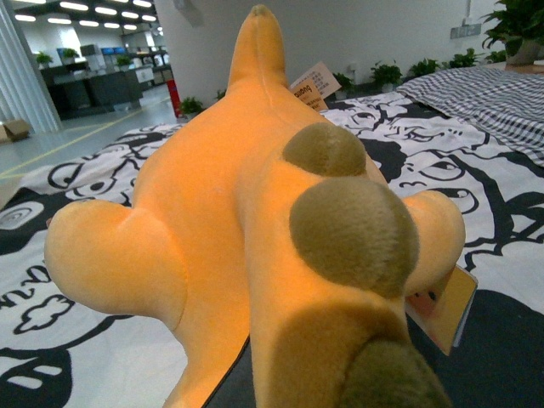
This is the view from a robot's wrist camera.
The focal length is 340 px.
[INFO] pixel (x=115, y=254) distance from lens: 12.1cm
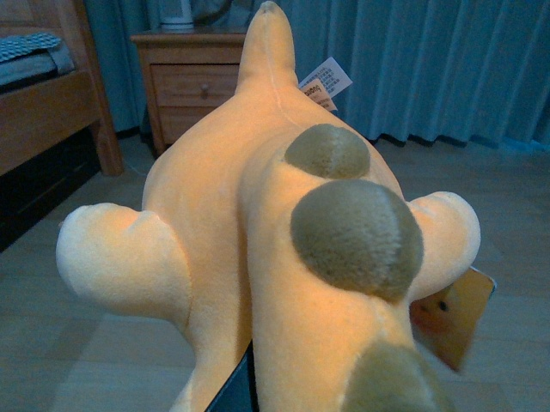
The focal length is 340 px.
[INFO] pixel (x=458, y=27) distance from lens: 132.4cm
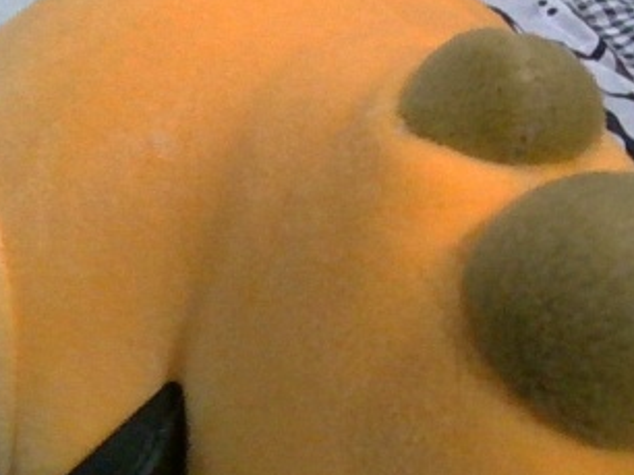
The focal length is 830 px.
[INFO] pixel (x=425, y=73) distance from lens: 7.4cm
